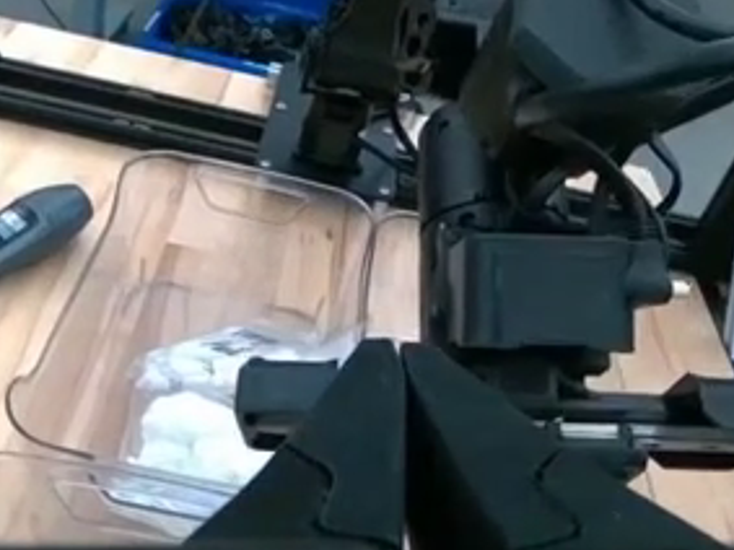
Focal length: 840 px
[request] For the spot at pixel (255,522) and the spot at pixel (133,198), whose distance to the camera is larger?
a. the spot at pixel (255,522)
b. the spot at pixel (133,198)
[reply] b
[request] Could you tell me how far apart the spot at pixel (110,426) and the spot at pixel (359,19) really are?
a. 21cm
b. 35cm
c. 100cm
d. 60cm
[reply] b
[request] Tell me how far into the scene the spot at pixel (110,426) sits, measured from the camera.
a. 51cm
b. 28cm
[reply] a
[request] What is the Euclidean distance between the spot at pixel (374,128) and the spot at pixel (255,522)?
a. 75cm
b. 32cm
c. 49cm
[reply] a
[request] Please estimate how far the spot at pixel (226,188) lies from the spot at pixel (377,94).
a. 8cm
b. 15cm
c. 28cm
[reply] b
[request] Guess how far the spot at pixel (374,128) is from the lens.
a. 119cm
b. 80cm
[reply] b
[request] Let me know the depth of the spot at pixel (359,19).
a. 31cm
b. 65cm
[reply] b
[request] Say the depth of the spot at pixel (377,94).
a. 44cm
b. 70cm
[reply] b
